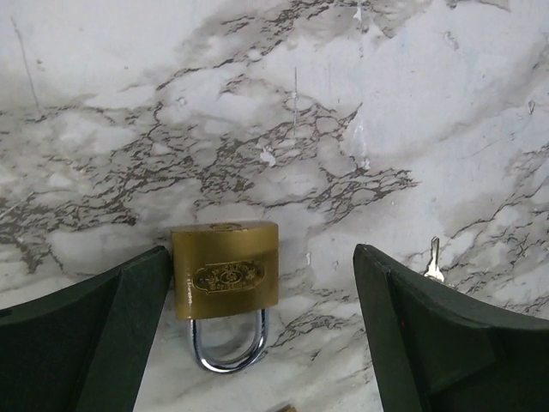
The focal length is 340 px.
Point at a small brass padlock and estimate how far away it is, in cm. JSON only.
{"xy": [226, 262], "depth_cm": 14.3}
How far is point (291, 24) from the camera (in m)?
0.157
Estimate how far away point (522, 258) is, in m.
0.237
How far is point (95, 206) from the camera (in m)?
0.140
